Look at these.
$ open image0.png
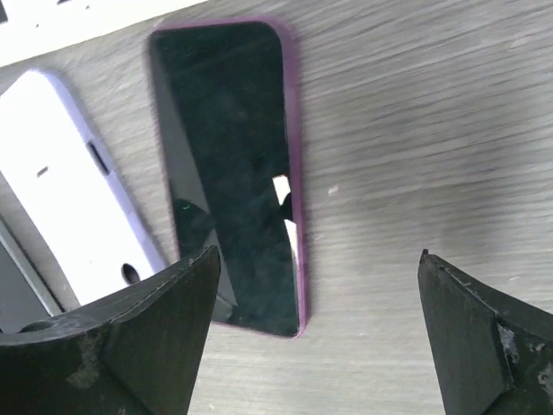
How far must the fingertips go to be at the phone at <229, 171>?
6.3 centimetres
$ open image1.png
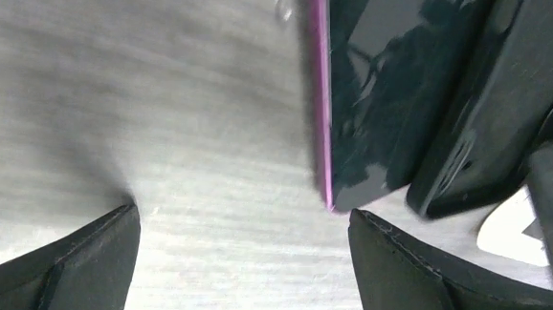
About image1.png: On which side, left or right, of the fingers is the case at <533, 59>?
Right
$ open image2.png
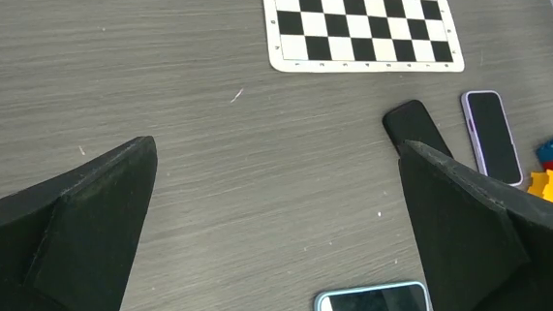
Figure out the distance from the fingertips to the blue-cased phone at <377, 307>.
43.6 centimetres
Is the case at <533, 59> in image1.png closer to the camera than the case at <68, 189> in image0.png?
Yep
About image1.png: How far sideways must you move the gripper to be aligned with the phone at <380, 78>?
4.9 centimetres to the right
